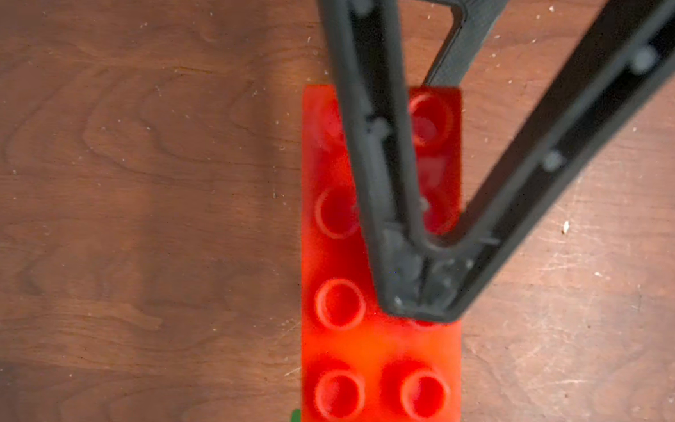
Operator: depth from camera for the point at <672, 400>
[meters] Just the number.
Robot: 0.206
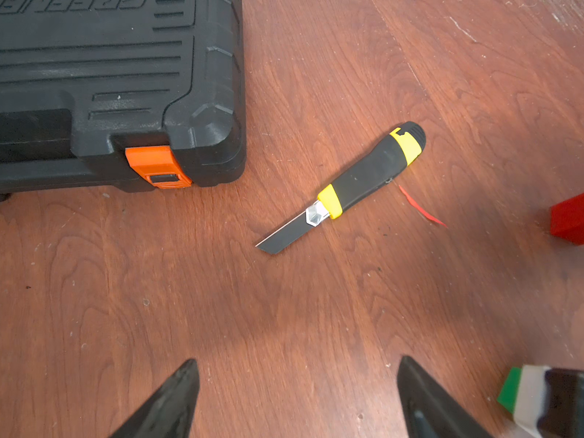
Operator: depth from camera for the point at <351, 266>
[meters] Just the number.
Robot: 0.237
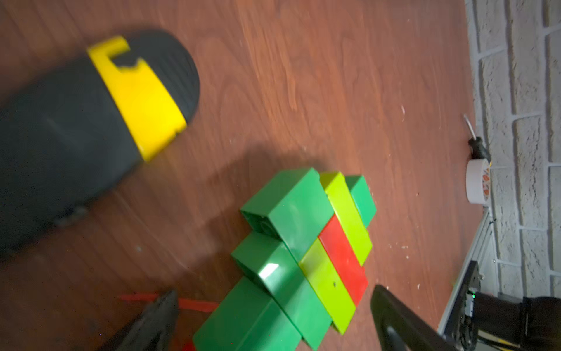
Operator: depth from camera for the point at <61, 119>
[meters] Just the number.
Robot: 0.065
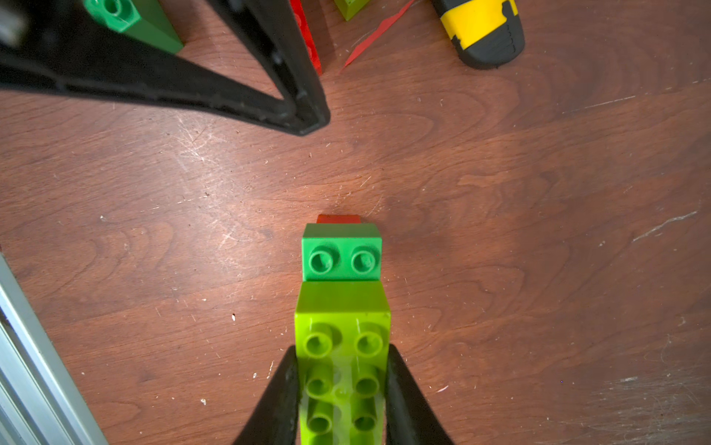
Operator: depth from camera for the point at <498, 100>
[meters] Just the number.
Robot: 0.176
